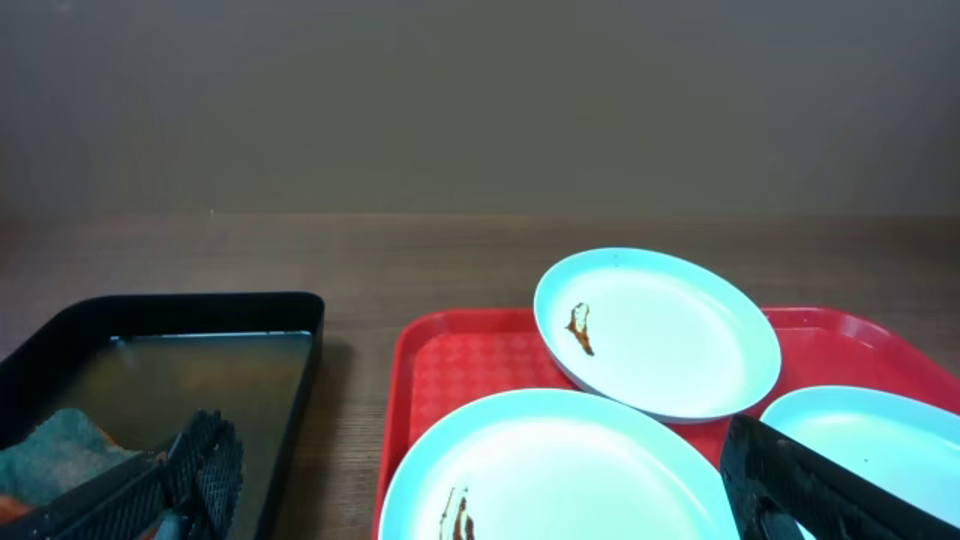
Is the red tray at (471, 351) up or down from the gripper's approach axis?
Down.
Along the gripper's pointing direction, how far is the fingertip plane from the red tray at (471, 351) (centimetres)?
Approx. 24.0 cm.
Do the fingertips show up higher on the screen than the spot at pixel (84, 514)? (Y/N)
Y.
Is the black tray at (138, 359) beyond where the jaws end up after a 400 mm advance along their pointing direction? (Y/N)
N.
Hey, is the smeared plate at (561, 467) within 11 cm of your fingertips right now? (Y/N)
N.
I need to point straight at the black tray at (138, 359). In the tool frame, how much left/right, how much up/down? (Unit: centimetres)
Left: 25.0 cm, down: 14.1 cm.
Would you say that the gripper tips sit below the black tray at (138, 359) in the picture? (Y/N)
Y.
